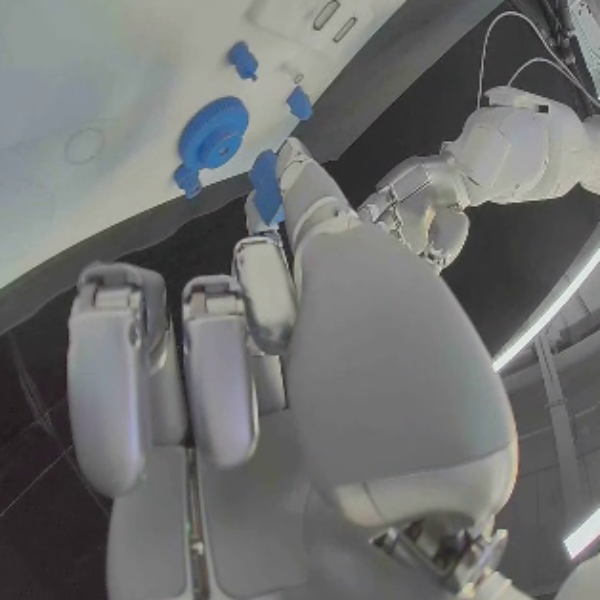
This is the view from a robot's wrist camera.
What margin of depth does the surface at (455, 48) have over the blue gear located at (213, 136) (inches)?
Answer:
10.1 inches.
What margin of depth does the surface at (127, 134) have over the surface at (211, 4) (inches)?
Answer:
1.4 inches.
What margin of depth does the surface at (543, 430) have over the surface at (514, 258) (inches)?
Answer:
37.9 inches.
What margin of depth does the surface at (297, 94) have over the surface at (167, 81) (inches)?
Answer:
4.1 inches.
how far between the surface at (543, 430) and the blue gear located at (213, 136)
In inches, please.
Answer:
128.1 inches.
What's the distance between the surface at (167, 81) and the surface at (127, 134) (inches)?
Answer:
1.4 inches.
